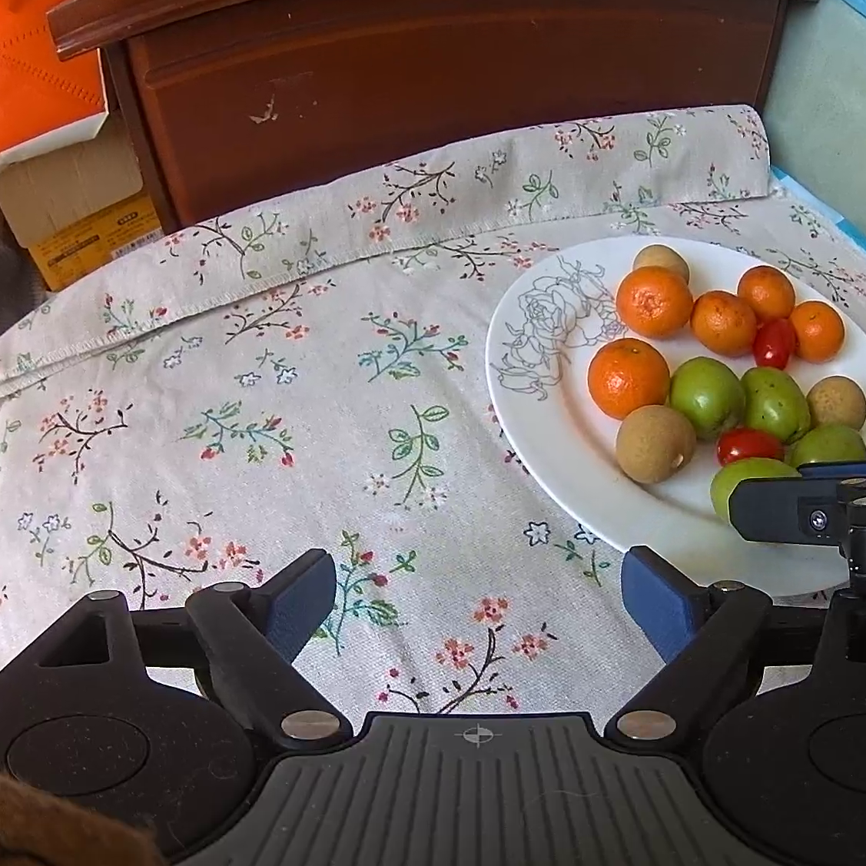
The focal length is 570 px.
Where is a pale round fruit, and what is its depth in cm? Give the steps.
Location: (656, 438)
Endpoints: (631, 413), (675, 471)
Apparent size = sqrt((675 - 631)^2 + (471 - 413)^2) = 73 px
True size ≈ 2.5 cm
Depth = focal length * true size / apparent size = 570 * 2.5 / 73 = 19.5 cm
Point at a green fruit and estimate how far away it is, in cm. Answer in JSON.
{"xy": [708, 393], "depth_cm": 20.3}
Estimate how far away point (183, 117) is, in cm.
23.7
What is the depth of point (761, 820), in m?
0.04
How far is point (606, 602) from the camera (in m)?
0.18
